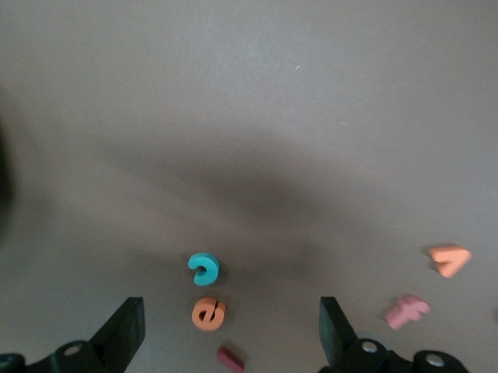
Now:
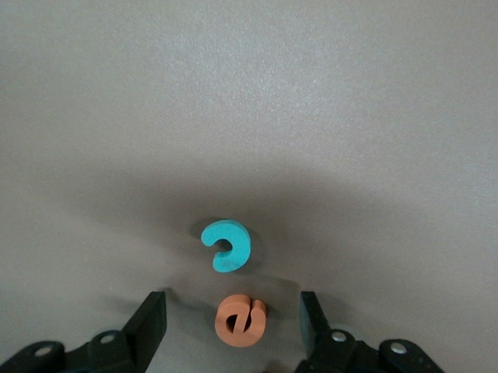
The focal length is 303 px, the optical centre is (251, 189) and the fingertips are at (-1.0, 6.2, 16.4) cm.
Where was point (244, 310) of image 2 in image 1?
[211, 309]
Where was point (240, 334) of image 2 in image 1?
[207, 323]
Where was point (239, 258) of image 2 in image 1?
[210, 278]
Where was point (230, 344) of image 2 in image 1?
[200, 328]
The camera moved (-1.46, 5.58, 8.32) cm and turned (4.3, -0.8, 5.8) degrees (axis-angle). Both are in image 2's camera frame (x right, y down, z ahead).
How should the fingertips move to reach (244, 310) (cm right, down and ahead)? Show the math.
In image 1: (211, 309)
Lens distortion: small
Without the rotation = (211, 309) rotated by (-4.3, 0.8, -5.8) degrees = (228, 339)
Shift in y = 339 - 310 = 29 px
Pixels from centre = 339 - 189 = 150 px
Depth = (focal length · move down - pixels from centre · move ahead) / shift = (303 · 5.58 - 150 · 8.32) / 29 = (1690.74 - 1248) / 29 = 442.74 / 29 = 15.3 cm
Right of the camera = (x - centre x) · depth / focal length = (244 - 251) · 15.3 / 303 = -0.4 cm
Down from the camera = (y - centre y) · depth / focal length = (310 - 189) · 15.3 / 303 = 6.1 cm
Offset = (right, down, depth) - fingertips = (-0.4, 6.1, 15.3) - (-1.0, 6.2, 16.4) = (0.6, -0.1, -1.1) cm
Between the fingers? yes
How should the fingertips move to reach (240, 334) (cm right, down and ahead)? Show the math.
In image 1: (207, 323)
Lens distortion: small
Without the rotation = (207, 323) rotated by (-4.3, 0.8, -5.8) degrees = (225, 355)
Shift in y = 355 - 334 = 21 px
Pixels from centre = 355 - 189 = 166 px
Depth = (focal length · move down - pixels from centre · move ahead) / shift = (303 · 5.58 - 166 · 8.32) / 21 = (1690.74 - 1381.12) / 21 = 309.62 / 21 = 14.7 cm
Right of the camera = (x - centre x) · depth / focal length = (240 - 251) · 14.7 / 303 = -0.5 cm
Down from the camera = (y - centre y) · depth / focal length = (334 - 189) · 14.7 / 303 = 7.0 cm
Offset = (right, down, depth) - fingertips = (-0.5, 7.0, 14.7) - (-1.0, 6.2, 16.4) = (0.5, 0.8, -1.7) cm
Between the fingers? yes
